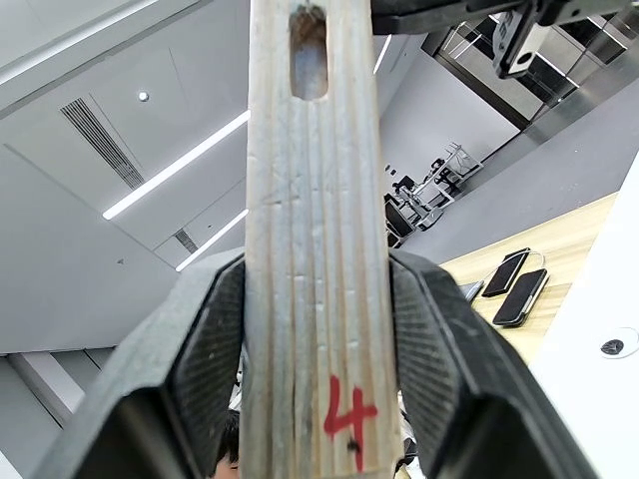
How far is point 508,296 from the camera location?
707mm

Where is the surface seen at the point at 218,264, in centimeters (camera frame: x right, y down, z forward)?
(-2.5, 0.4, 7.7)

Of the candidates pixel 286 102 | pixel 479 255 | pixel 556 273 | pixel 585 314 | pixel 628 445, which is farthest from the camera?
pixel 479 255

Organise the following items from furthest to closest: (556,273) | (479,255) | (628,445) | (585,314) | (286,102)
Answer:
1. (479,255)
2. (556,273)
3. (585,314)
4. (628,445)
5. (286,102)

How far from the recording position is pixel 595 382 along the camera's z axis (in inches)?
15.49

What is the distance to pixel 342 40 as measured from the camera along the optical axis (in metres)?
0.091

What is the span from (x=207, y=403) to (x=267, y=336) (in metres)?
0.019

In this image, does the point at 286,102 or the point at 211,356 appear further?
the point at 286,102

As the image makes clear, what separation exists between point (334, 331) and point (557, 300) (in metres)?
0.690

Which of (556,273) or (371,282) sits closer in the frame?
(371,282)

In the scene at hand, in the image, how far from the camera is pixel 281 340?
76 millimetres

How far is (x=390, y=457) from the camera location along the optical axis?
73 mm

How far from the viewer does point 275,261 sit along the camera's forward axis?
7.9cm

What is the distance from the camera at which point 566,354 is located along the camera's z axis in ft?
1.528

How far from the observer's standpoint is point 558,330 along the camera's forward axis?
0.515 metres

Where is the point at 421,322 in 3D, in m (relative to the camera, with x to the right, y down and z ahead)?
(0.022, 0.016, 0.063)

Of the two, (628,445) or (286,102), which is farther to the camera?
(628,445)

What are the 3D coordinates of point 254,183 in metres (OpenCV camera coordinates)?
(-0.018, -0.018, 0.084)

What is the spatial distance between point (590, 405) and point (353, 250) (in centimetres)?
48.9

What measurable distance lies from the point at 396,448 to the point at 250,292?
0.053 meters

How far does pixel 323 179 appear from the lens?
83 millimetres

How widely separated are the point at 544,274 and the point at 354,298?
0.772 m

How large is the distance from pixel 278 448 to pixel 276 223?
0.055 m
